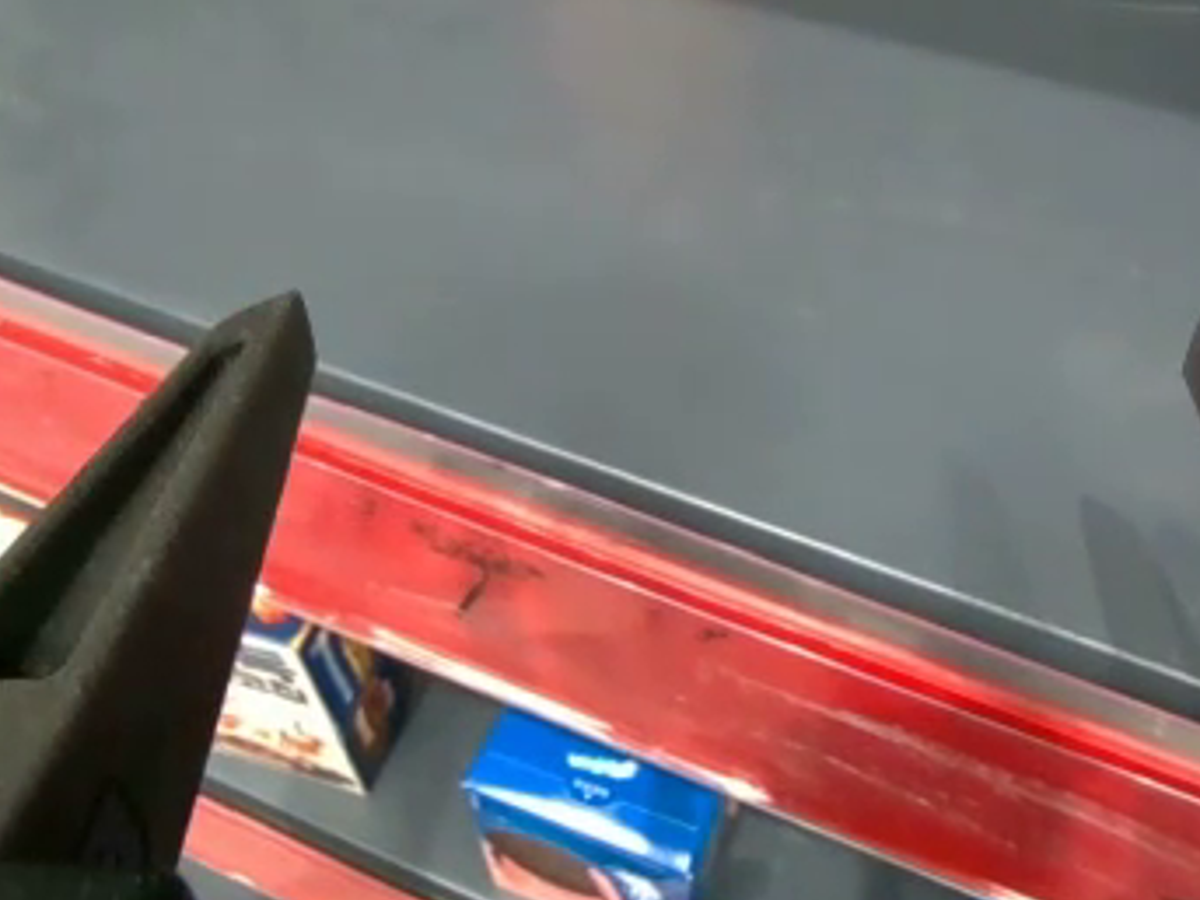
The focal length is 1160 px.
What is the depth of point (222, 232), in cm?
21.0
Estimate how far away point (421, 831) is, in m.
0.511
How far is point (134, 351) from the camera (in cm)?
19.3
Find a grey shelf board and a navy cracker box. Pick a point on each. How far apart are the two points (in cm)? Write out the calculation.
Grey shelf board: pixel (764, 141), depth: about 22.8 cm
Navy cracker box: pixel (600, 828), depth: about 40.6 cm
Difference across the image: about 21.1 cm
Depth difference = 40.6 - 22.8 = 17.8 cm
Distance = sqrt(difference across the image^2 + depth difference^2) = sqrt(21.1^2 + 17.8^2) = 27.6 cm
